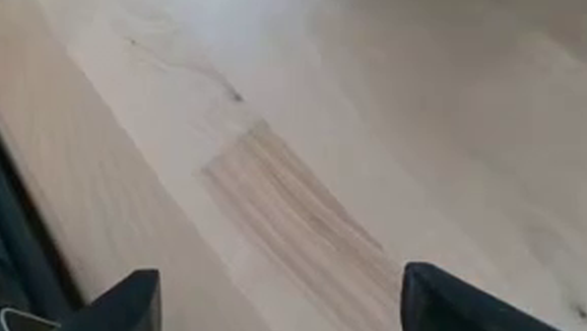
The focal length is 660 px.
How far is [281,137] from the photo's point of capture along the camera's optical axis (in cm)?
25.9

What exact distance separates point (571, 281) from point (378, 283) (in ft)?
0.187

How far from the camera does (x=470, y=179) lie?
228 millimetres

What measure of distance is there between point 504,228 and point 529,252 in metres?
0.011

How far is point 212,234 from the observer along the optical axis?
247 mm

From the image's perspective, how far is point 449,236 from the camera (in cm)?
22.0

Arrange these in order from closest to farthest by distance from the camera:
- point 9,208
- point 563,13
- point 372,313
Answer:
point 372,313 → point 563,13 → point 9,208

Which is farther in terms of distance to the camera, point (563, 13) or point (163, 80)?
point (163, 80)

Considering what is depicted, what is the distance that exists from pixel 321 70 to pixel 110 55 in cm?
10.8

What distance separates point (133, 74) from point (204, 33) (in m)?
0.038

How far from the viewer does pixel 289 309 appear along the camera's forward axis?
22.4cm

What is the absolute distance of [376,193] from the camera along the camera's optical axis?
0.235 metres

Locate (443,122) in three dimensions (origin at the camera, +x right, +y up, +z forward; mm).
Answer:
(52, 15, 241)

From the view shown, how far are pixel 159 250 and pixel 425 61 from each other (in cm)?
12.4

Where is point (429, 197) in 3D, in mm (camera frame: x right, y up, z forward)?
(45, -11, 229)

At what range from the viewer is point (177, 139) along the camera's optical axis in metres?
0.274

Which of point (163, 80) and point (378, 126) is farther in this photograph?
point (163, 80)

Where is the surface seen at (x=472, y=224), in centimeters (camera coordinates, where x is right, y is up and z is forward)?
(5.7, -1.9, 22.0)

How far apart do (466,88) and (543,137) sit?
3.3cm

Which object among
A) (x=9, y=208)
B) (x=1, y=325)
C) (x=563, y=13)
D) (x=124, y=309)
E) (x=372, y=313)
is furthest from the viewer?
(x=9, y=208)

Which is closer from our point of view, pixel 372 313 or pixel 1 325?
pixel 1 325

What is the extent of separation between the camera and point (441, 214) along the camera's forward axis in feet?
0.739

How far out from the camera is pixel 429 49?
0.258m
